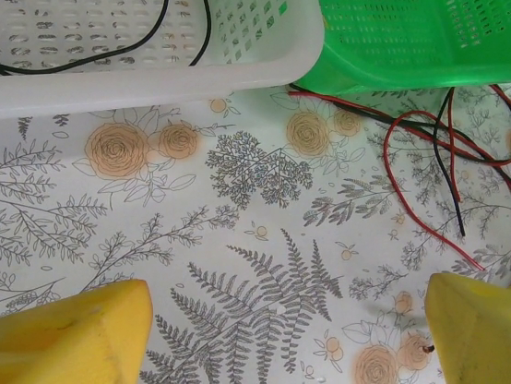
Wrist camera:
For the green basket located at (422, 14) to get to the white basket located at (64, 1), it must be dragged across the image to the left.
The vertical direction in the image that takes the gripper toward the green basket located at (422, 14) is up.
the depth move for the green basket located at (422, 14) to reach the white basket located at (64, 1), relative to the camera, is closer
